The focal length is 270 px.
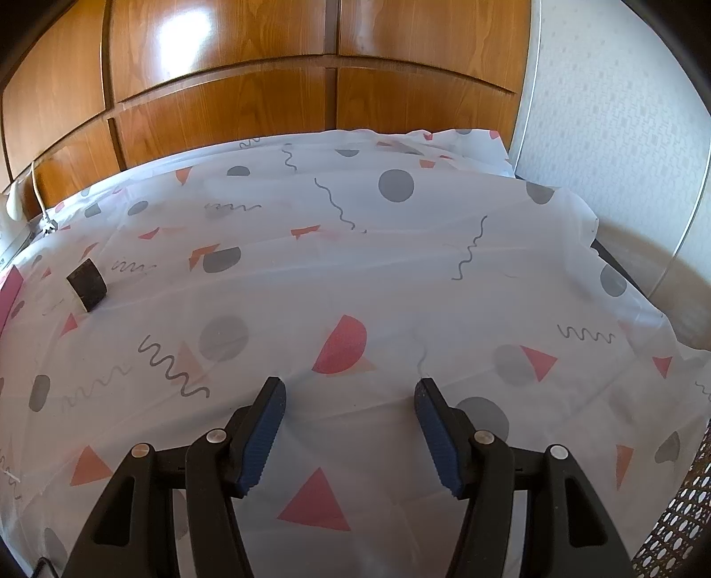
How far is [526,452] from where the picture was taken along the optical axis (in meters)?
0.066

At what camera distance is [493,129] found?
409mm

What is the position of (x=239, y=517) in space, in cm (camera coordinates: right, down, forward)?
(-4.3, 8.2, 7.8)

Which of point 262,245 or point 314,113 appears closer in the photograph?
point 262,245

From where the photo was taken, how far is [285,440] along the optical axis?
104mm

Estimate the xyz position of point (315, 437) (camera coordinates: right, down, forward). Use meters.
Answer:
(-0.014, 0.054, 0.106)

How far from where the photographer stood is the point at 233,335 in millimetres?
141

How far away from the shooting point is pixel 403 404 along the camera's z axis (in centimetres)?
11.8

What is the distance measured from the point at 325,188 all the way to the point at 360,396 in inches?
7.56

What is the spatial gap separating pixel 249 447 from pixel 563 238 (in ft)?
0.917

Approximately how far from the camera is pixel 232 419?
0.277ft

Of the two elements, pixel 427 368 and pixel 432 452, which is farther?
pixel 427 368

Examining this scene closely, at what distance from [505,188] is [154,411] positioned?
29.9 centimetres

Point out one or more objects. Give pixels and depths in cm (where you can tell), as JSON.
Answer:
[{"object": "patterned tablecloth", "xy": [400, 276], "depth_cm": 17.8}, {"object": "small dark cylinder", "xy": [87, 283]}]

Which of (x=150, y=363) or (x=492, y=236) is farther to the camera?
(x=492, y=236)

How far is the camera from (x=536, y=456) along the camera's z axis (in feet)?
0.209

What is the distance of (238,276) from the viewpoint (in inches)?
6.86

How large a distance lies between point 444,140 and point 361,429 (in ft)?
1.367
